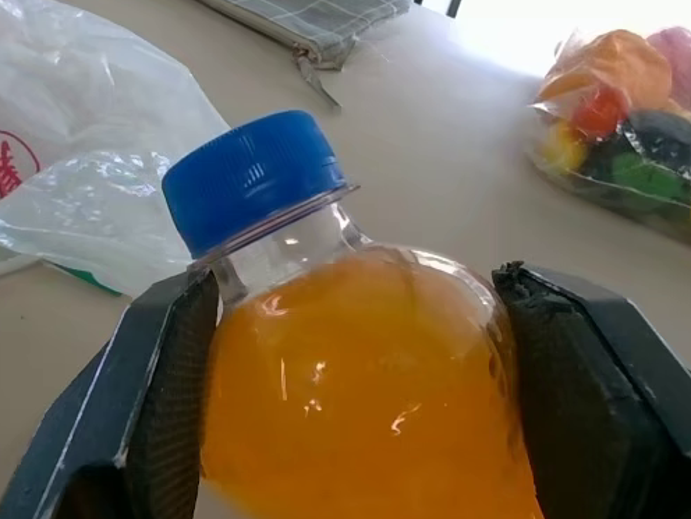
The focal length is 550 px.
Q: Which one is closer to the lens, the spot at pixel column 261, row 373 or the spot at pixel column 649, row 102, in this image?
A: spot at pixel column 261, row 373
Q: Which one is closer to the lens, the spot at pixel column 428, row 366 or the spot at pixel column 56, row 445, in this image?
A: spot at pixel column 56, row 445
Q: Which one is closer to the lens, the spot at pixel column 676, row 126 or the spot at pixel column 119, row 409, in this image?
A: spot at pixel column 119, row 409
